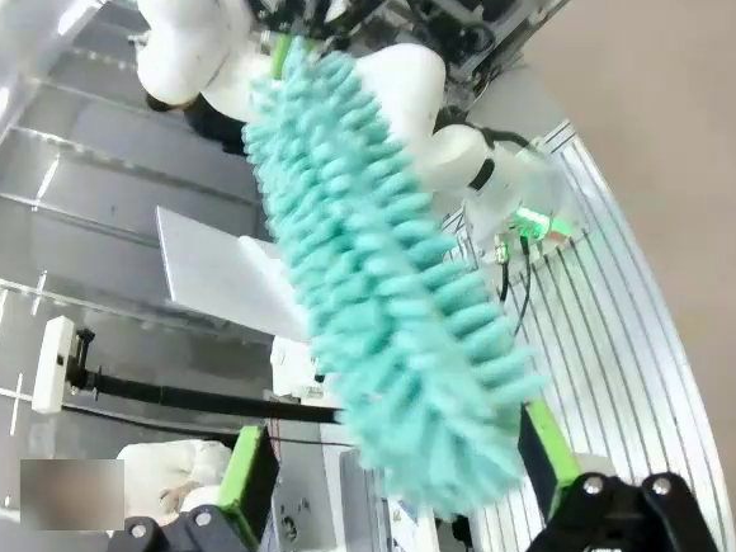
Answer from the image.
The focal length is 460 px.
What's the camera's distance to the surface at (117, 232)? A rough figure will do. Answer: 9 ft from the camera.
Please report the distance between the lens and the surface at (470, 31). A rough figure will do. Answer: 7 ft or so.
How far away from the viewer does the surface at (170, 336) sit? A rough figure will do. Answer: Looks like 9 ft.
